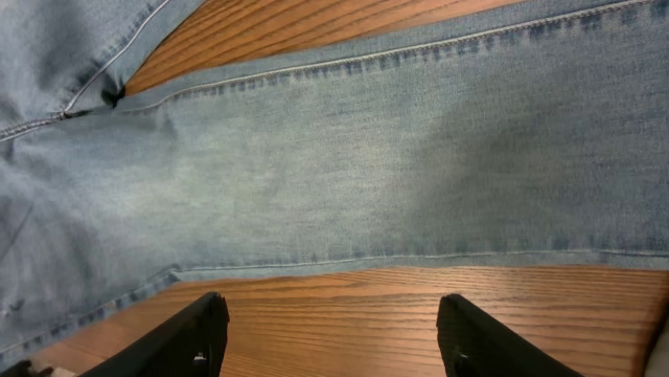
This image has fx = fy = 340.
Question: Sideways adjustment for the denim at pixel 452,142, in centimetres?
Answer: My estimate is 8.3 centimetres right.

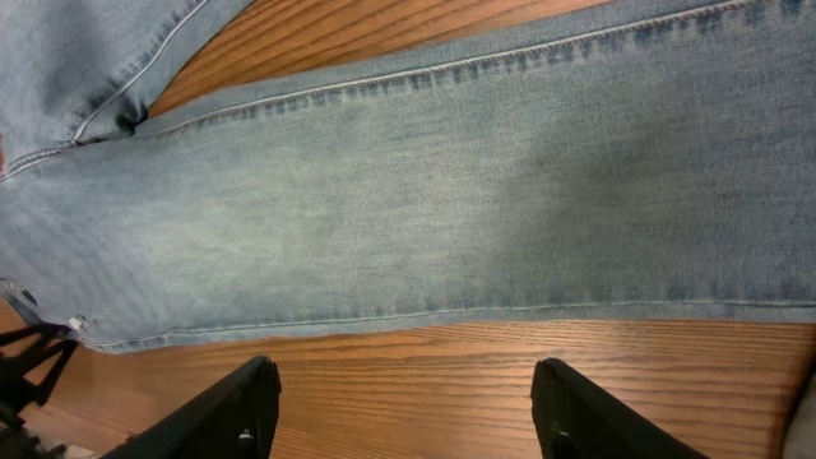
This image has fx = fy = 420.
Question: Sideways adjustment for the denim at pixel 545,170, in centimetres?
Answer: My estimate is 7.9 centimetres right.

